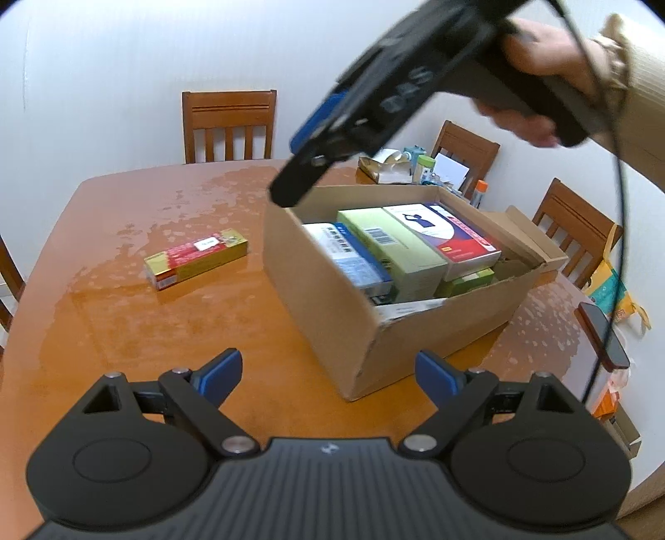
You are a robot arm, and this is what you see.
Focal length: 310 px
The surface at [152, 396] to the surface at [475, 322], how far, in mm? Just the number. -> 296
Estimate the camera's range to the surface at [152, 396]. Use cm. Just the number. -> 8.3
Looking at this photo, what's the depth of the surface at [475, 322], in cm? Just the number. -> 29.3
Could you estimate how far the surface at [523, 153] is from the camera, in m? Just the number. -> 1.071
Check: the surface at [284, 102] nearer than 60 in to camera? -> yes
